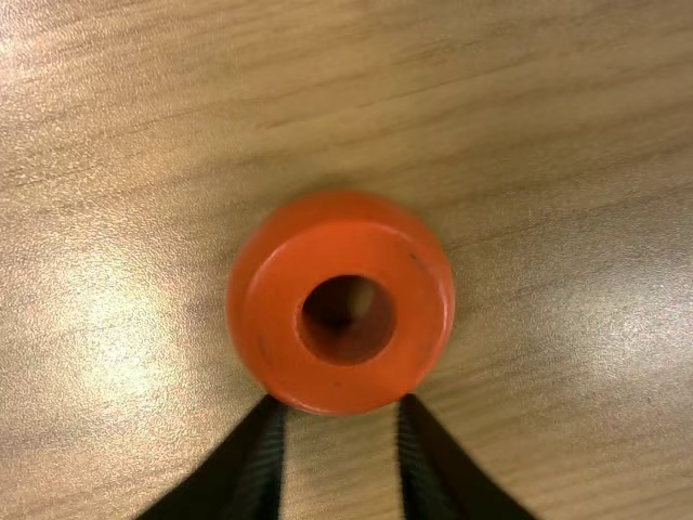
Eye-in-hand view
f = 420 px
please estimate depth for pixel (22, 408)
About 0.092 metres
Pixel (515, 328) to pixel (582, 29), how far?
About 0.067 metres
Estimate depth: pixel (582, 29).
About 0.085 metres
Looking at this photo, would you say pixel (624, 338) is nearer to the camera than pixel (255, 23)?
No
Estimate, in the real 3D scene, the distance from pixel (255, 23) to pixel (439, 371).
About 0.085 metres
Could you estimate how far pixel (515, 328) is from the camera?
About 0.103 metres
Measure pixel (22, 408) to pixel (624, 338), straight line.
About 0.145 metres
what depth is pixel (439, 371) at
About 0.103 metres
